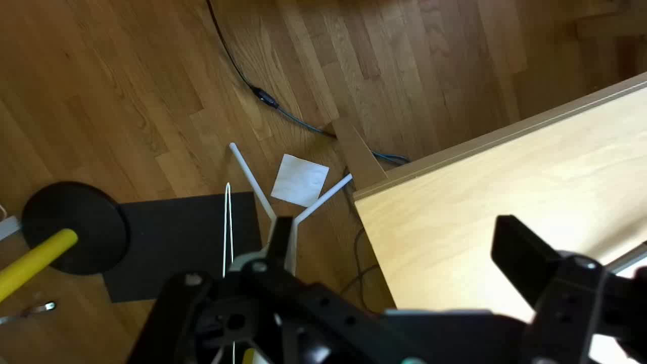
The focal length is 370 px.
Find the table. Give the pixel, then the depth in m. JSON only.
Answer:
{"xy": [445, 228], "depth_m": 0.543}

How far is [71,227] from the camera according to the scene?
1.302 m

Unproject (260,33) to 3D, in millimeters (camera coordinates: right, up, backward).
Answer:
(-203, 462, -1134)

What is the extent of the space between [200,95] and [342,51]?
1.557ft

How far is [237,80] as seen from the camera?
46.43 inches

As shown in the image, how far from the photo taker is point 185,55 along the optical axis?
1151 millimetres

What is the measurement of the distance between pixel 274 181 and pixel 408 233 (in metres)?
0.820

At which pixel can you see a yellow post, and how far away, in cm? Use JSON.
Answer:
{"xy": [38, 260], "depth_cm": 113.2}

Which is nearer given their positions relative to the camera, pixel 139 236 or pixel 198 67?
pixel 198 67

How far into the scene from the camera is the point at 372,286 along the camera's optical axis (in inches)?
57.30

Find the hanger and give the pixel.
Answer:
(225, 232)

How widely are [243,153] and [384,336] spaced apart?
4.031 ft

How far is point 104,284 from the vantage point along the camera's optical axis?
1.419 metres

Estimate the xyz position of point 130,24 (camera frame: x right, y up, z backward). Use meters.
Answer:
(-0.590, 0.484, -1.117)

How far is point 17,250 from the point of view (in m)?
1.364

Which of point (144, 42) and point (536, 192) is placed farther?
point (144, 42)

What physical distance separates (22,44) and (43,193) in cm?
47.9

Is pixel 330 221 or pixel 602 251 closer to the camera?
pixel 602 251

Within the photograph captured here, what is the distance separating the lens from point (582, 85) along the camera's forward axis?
47.69 inches

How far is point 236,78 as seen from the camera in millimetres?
1178
